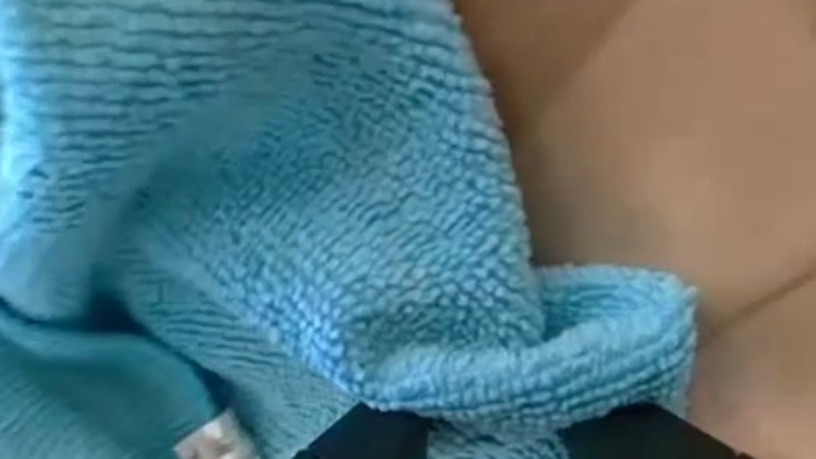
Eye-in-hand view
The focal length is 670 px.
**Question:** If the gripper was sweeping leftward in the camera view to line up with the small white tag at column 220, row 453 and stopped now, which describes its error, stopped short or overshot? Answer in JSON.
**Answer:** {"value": "stopped short"}

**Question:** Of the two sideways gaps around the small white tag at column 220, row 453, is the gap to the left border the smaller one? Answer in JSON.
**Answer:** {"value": "yes"}

